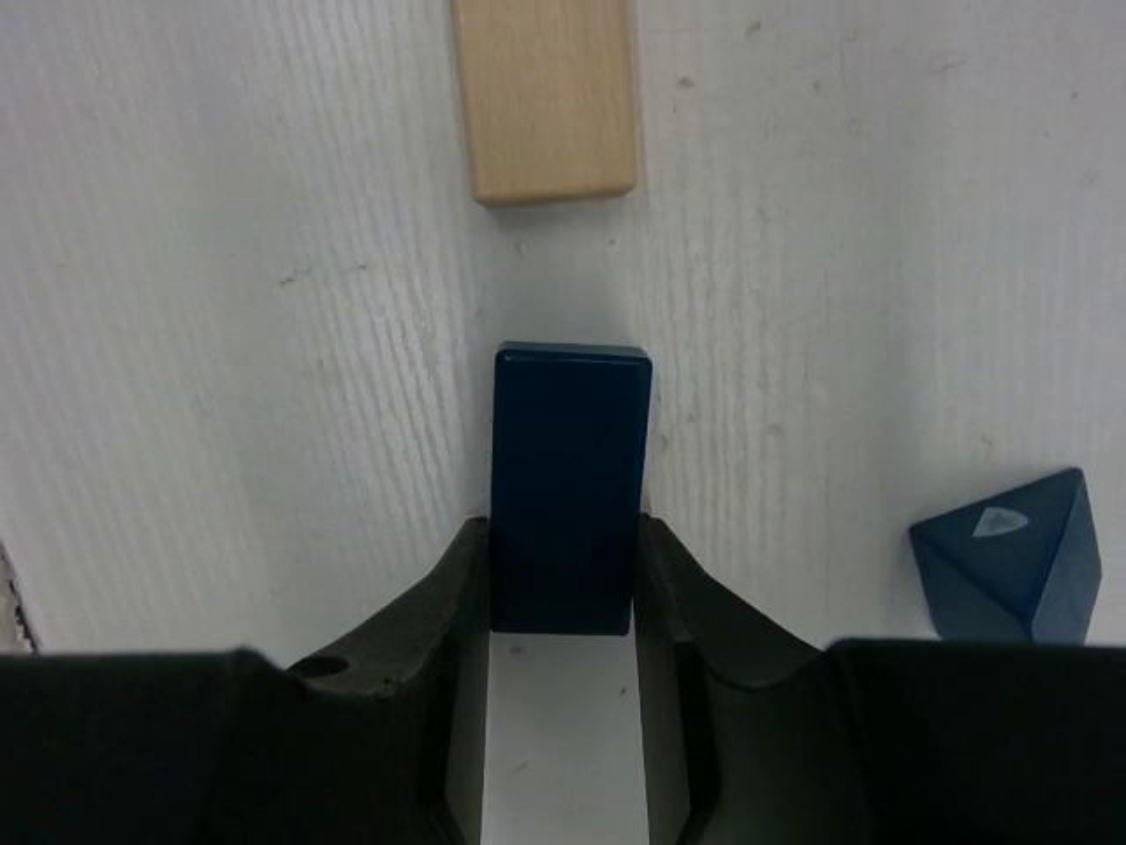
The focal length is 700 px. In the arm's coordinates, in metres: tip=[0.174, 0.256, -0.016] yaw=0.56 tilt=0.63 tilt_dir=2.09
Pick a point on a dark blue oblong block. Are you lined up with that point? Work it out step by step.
Dark blue oblong block: at (567, 484)
Going straight down, the gripper lands at: (570, 516)
Error right in the picture ≈ -0.001 m
Error up in the picture ≈ 0.011 m
Picture right, in the arm's axes = (cos(yaw), sin(yaw)) = (cos(0.56), sin(0.56)) = (0.847, 0.531)
Picture up, in the arm's axes = (-sin(yaw), cos(yaw)) = (-0.531, 0.847)
Move = error right * picture right + error up * picture up = -0.001 * (0.847, 0.531) + 0.011 * (-0.531, 0.847) = (-0.007, 0.009) m
Target = tip + move = (0.174, 0.256) + (-0.007, 0.009) = (0.167, 0.265) m
Length of the move = sqrt((-0.007)^2 + 0.009^2) = 0.011 m
Lined up (within 0.02 m)? 0.011 < 0.02, so yes
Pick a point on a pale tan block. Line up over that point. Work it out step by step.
Pale tan block: at (542, 97)
Going straight down, the gripper lands at: (570, 516)
Error right in the picture ≈ -0.005 m
Error up in the picture ≈ 0.081 m
Picture right, in the arm's axes = (cos(yaw), sin(yaw)) = (cos(0.56), sin(0.56)) = (0.847, 0.531)
Picture up, in the arm's axes = (-sin(yaw), cos(yaw)) = (-0.531, 0.847)
Move = error right * picture right + error up * picture up = -0.005 * (0.847, 0.531) + 0.081 * (-0.531, 0.847) = (-0.047, 0.066) m
Target = tip + move = (0.174, 0.256) + (-0.047, 0.066) = (0.127, 0.322) m
Length of the move = sqrt((-0.047)^2 + 0.066^2) = 0.081 m
Lined up to begin with (within 0.02 m)? 0.081 >= 0.02, so no
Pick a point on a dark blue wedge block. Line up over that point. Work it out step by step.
Dark blue wedge block: at (1007, 573)
Going straight down, the gripper lands at: (570, 516)
Error right in the picture ≈ 0.085 m
Error up in the picture ≈ -0.006 m
Picture right, in the arm's axes = (cos(yaw), sin(yaw)) = (cos(0.56), sin(0.56)) = (0.847, 0.531)
Picture up, in the arm's axes = (-sin(yaw), cos(yaw)) = (-0.531, 0.847)
Move = error right * picture right + error up * picture up = 0.085 * (0.847, 0.531) + (-0.006) * (-0.531, 0.847) = (0.075, 0.040) m
Target = tip + move = (0.174, 0.256) + (0.075, 0.040) = (0.249, 0.296) m
Length of the move = sqrt(0.075^2 + 0.040^2) = 0.085 m
Lined up to begin with (within 0.02 m)? 0.085 >= 0.02, so no
